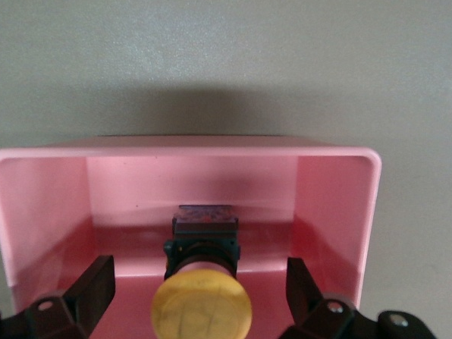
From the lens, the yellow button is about 0.108 m away.
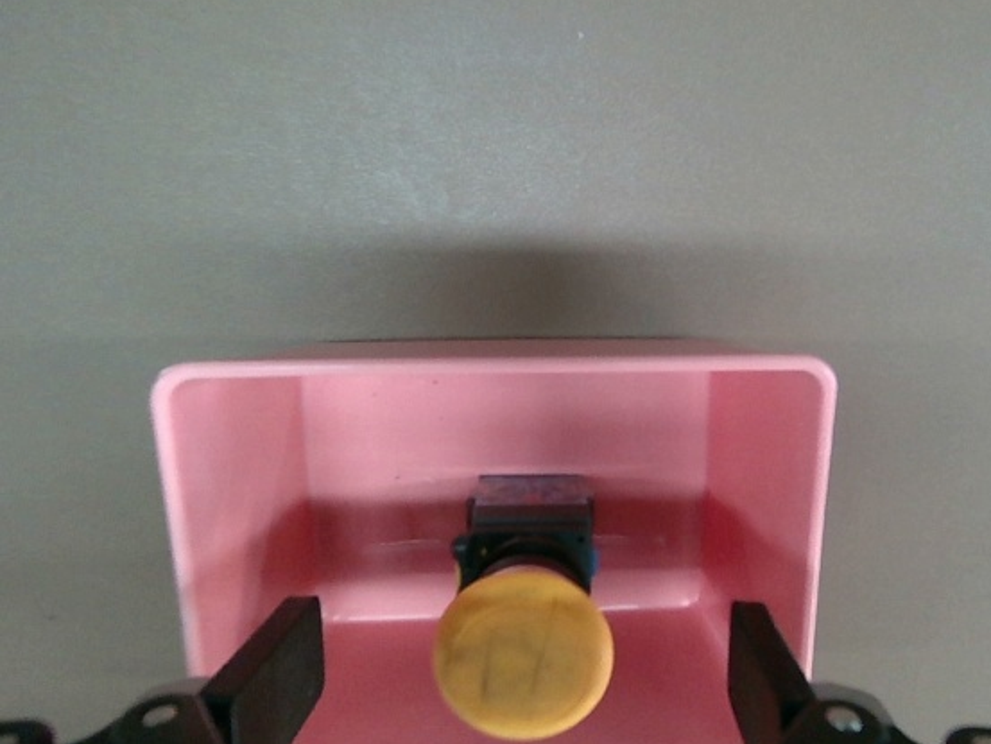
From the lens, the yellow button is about 0.145 m away.
